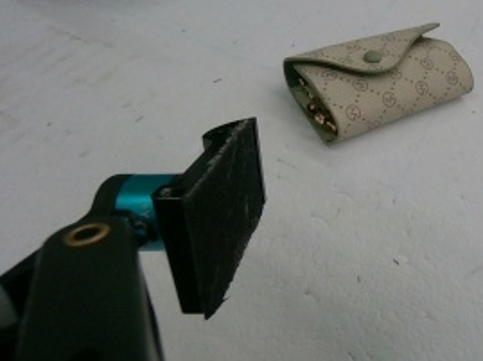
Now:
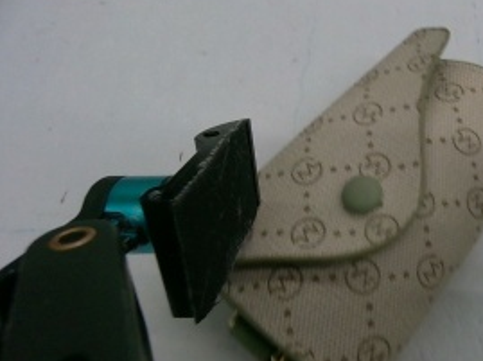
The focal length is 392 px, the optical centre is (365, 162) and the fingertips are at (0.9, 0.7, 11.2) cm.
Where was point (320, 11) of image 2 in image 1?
[386, 14]
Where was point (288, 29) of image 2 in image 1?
[366, 16]
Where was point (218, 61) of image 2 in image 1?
[325, 18]
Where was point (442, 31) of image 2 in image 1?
[435, 23]
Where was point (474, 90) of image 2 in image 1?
[440, 49]
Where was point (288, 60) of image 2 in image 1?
[360, 27]
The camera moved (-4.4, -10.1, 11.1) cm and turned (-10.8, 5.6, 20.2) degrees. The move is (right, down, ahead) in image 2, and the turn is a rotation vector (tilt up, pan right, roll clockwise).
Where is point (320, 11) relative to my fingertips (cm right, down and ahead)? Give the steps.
In image 1: (386, 14)
Lens distortion: small
Without the rotation = (386, 14) rotated by (10.8, -5.6, -20.2) degrees = (277, -69)
Parallax in y = -69 - 11 = -80 px
Pixels from centre = -69 - 162 = -231 px
Depth = (focal length × move down - pixels from centre × move ahead) / parallax = (392 × (-10.1) - (-231) × 11.1) / (-80) = (-3959.2 - (-2564.1)) / (-80) = -1395.1 / (-80) = 17.4 cm
Right of the camera = (x - centre x) × depth / focal length = (320 - 365) × 17.4 / 392 = -2.0 cm
Down from the camera = (y - centre y) × depth / focal length = (11 - 162) × 17.4 / 392 = -6.7 cm
Offset = (right, down, depth) - fingertips = (-2.0, -6.7, 17.4) - (0.9, 0.7, 11.2) = (-2.9, -7.4, 6.2) cm
Is that point where the fingertips would close? no
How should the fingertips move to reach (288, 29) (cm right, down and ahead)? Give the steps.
In image 1: (366, 16)
Lens distortion: small
Without the rotation = (366, 16) rotated by (10.8, -5.6, -20.2) degrees = (257, -59)
Parallax in y = -59 - 29 = -88 px
Pixels from centre = -59 - 162 = -221 px
Depth = (focal length × move down - pixels from centre × move ahead) / parallax = (392 × (-10.1) - (-221) × 11.1) / (-88) = (-3959.2 - (-2453.1)) / (-88) = -1506.1 / (-88) = 17.1 cm
Right of the camera = (x - centre x) × depth / focal length = (288 - 365) × 17.1 / 392 = -3.4 cm
Down from the camera = (y - centre y) × depth / focal length = (29 - 162) × 17.1 / 392 = -5.8 cm
Offset = (right, down, depth) - fingertips = (-3.4, -5.8, 17.1) - (0.9, 0.7, 11.2) = (-4.3, -6.5, 5.9) cm
Is that point where the fingertips would close? no
